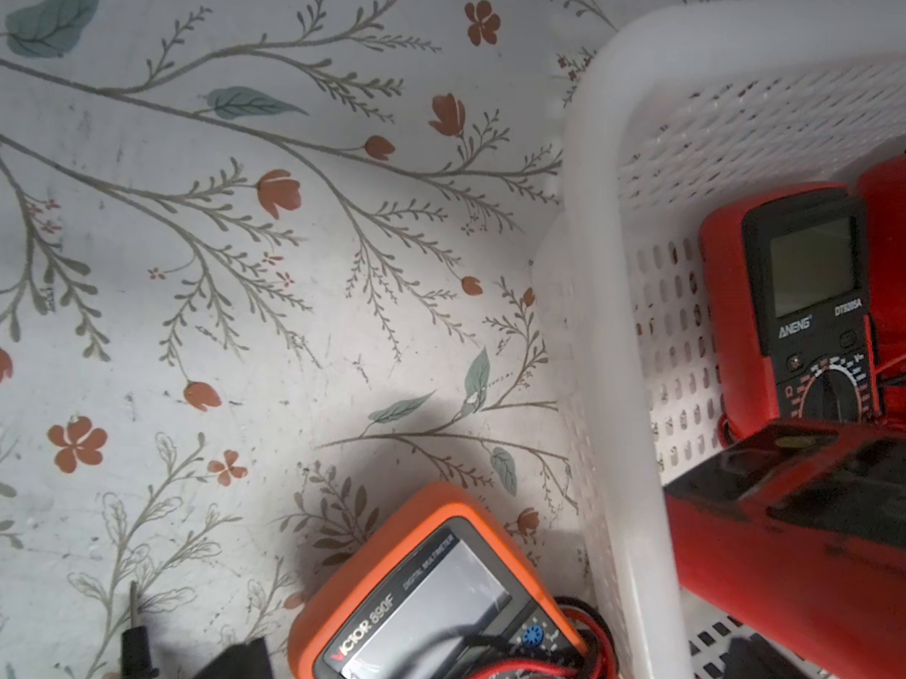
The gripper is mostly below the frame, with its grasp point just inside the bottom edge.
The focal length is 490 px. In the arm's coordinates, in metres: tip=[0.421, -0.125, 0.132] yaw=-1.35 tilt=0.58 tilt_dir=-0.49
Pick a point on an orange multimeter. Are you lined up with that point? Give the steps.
Orange multimeter: pixel (436, 601)
Where the gripper would land: (403, 541)
Gap right in the image ≈ 0.011 m
Gap up in the image ≈ -0.022 m
Image right, in the arm's axes = (cos(yaw), sin(yaw)) = (cos(-1.35), sin(-1.35)) = (0.219, -0.976)
Image up, in the arm's axes = (-sin(yaw), cos(yaw)) = (0.976, 0.219)
Move = gap right × image right + gap up × image up = 0.011 × (0.219, -0.976) + (-0.022) × (0.976, 0.219) = (-0.019, -0.016) m
New position = tip + move = (0.421, -0.125) + (-0.019, -0.016) = (0.402, -0.141) m
Distance to move = √((-0.019)² + (-0.016)²) = 0.025 m
Lined up (within 0.02 m)? 0.025 ≥ 0.02, so no
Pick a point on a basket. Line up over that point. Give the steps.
Basket: pixel (730, 98)
Where the gripper would land: (403, 541)
Gap right in the image ≈ 0.084 m
Gap up in the image ≈ 0.127 m
Image right, in the arm's axes = (cos(yaw), sin(yaw)) = (cos(-1.35), sin(-1.35)) = (0.219, -0.976)
Image up, in the arm's axes = (-sin(yaw), cos(yaw)) = (0.976, 0.219)
Move = gap right × image right + gap up × image up = 0.084 × (0.219, -0.976) + 0.127 × (0.976, 0.219) = (0.142, -0.054) m
New position = tip + move = (0.421, -0.125) + (0.142, -0.054) = (0.563, -0.179) m
Distance to move = √(0.142² + (-0.054)²) = 0.152 m
Lined up before moving (within 0.02 m)? 0.152 ≥ 0.02, so no
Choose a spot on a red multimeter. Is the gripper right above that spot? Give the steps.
Red multimeter: pixel (783, 243)
Where the gripper would land: (403, 541)
Gap right in the image ≈ 0.176 m
Gap up in the image ≈ 0.108 m
Image right, in the arm's axes = (cos(yaw), sin(yaw)) = (cos(-1.35), sin(-1.35)) = (0.219, -0.976)
Image up, in the arm's axes = (-sin(yaw), cos(yaw)) = (0.976, 0.219)
Move = gap right × image right + gap up × image up = 0.176 × (0.219, -0.976) + 0.108 × (0.976, 0.219) = (0.144, -0.148) m
New position = tip + move = (0.421, -0.125) + (0.144, -0.148) = (0.565, -0.273) m
Distance to move = √(0.144² + (-0.148)²) = 0.206 m
Lined up (within 0.02 m)? 0.206 ≥ 0.02, so no
